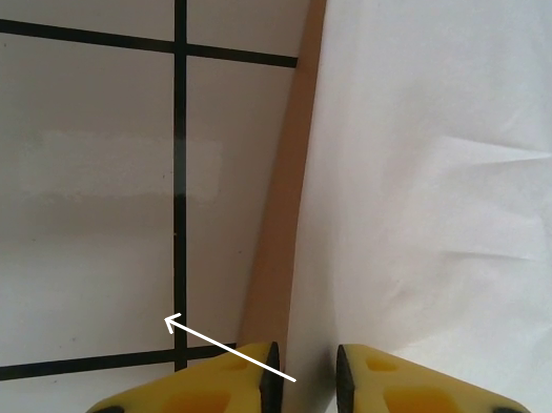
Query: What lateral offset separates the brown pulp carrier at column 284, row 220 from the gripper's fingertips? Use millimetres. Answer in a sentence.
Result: To be in line with the brown pulp carrier at column 284, row 220, the fingertips should slide 8 mm left.
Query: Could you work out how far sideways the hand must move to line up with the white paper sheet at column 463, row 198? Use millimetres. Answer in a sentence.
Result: The off-center distance of the white paper sheet at column 463, row 198 from the gripper centerline is 66 mm right.
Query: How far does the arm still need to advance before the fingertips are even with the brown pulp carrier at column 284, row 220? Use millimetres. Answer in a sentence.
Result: Measured along the approach axis, the fingertips are short of the brown pulp carrier at column 284, row 220 by 62 mm.
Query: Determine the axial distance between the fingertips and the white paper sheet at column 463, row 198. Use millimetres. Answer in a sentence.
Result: The approach depth from the fingertips to the white paper sheet at column 463, row 198 is about 91 mm.
